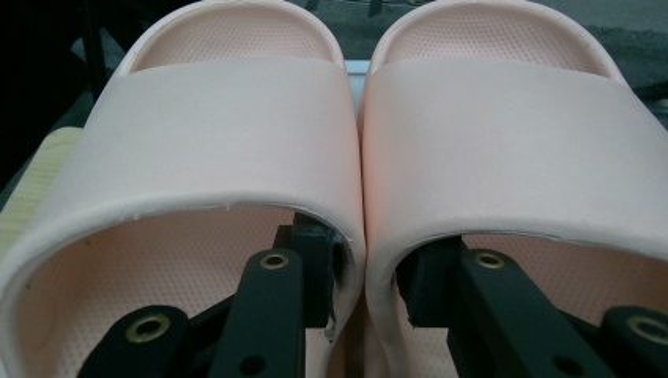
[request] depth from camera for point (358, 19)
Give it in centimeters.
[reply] 129.2 cm
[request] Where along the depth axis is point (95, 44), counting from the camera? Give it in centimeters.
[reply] 94.1 cm
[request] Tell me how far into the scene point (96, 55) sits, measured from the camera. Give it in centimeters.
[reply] 95.3 cm
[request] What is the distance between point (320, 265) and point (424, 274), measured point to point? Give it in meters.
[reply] 0.022 m
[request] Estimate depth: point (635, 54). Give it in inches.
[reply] 50.5 in
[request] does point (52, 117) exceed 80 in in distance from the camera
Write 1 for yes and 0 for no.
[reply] 0
